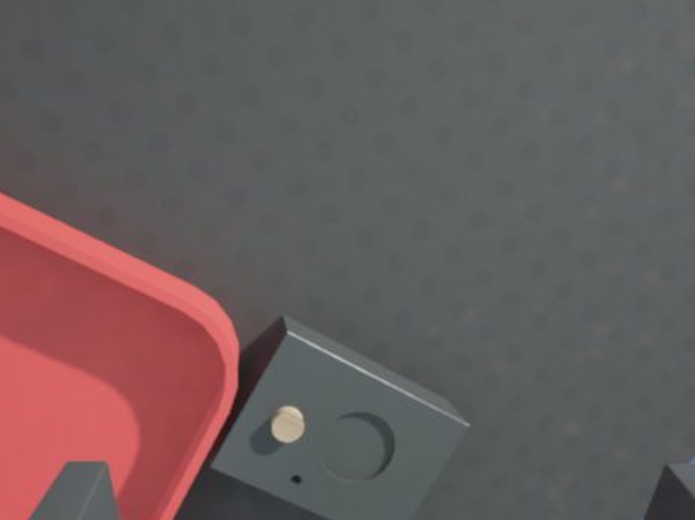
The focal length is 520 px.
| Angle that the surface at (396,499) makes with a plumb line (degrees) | 90 |
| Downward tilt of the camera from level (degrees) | 76 |
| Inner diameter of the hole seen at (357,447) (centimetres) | 4 |
